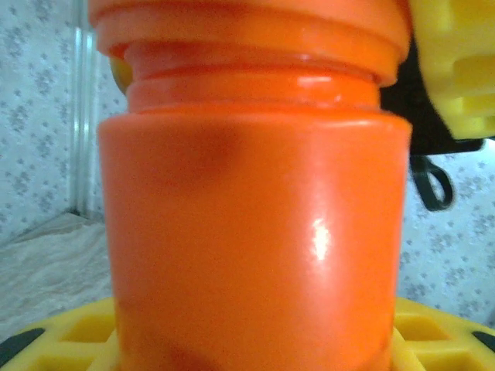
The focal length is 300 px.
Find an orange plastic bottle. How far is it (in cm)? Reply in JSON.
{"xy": [255, 160], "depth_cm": 4.2}
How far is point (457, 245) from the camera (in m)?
0.622
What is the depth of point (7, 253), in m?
0.551
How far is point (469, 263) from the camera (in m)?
0.628
